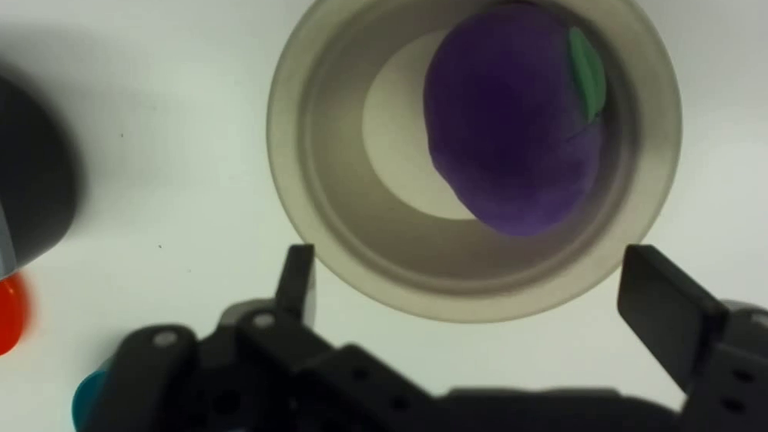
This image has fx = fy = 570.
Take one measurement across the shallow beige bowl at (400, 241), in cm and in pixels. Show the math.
Real size ≈ 16.5 cm
Edges: (268, 128), (680, 128)
Apparent size = 680 - 268 = 412 px
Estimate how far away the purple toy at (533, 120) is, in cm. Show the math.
Real size ≈ 6.1 cm
Edges: (424, 112), (600, 125)
Apparent size = √((600 - 424)² + (125 - 112)²) = 176 px
Distance from the camera = focal length · real size / apparent size = 570 · 6.1 / 176 = 19.8 cm
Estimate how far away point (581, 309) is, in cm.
27.8
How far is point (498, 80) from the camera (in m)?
0.19
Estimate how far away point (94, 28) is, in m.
0.28
